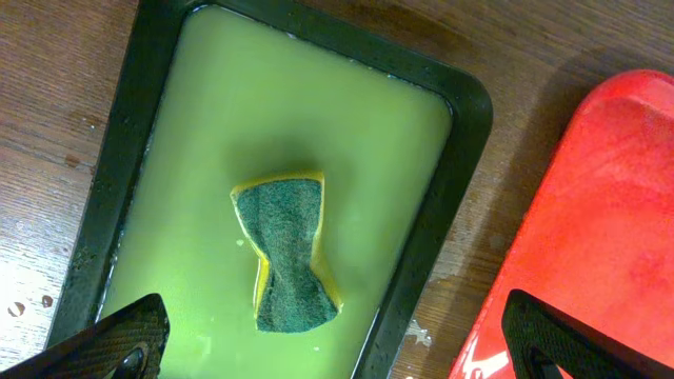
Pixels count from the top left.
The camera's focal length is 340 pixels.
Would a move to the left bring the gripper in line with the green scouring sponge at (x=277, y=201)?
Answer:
Yes
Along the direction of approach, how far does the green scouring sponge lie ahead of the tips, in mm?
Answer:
99
